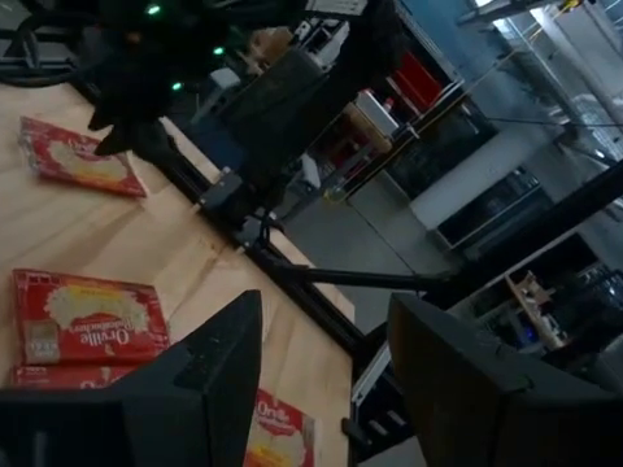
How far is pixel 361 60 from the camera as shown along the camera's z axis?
60.7 centimetres

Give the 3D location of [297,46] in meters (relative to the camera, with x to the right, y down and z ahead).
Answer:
(-0.078, -1.033, 2.316)

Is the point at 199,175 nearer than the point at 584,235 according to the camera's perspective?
Yes

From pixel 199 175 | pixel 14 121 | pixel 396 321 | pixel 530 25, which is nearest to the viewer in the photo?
pixel 396 321

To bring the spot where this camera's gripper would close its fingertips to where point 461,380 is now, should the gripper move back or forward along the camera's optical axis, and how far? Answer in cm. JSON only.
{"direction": "back", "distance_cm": 3.9}

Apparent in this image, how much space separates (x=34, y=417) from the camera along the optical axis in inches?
1.29

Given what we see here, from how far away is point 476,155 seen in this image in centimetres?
486.6

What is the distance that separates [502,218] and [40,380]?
17.376 feet

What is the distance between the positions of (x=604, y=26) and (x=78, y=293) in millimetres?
4417

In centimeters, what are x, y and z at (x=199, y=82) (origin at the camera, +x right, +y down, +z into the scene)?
(-11.6, -15.6, 42.9)

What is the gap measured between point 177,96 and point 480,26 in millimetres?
4766

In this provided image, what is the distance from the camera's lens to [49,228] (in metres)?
0.46

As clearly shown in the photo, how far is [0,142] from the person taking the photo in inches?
18.80

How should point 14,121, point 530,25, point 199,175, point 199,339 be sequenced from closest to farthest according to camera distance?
1. point 199,339
2. point 14,121
3. point 199,175
4. point 530,25

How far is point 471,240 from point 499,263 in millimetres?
4774

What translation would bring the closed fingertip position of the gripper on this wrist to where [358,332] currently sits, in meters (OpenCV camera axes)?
(0.089, 0.178, 0.735)

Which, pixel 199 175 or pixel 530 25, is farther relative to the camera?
pixel 530 25

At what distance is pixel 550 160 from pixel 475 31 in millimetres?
1634

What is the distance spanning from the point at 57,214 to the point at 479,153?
16.328ft

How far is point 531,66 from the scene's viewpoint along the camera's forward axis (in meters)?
4.48

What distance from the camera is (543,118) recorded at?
464.9cm

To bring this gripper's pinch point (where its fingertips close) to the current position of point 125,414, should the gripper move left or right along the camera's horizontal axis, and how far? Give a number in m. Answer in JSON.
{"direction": "left", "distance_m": 0.020}

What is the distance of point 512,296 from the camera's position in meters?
4.87

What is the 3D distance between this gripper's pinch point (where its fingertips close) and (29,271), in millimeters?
405

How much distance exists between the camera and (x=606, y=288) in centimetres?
462.5

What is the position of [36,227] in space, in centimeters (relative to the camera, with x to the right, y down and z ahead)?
(-30.2, -0.6, 44.4)

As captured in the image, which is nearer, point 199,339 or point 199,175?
point 199,339
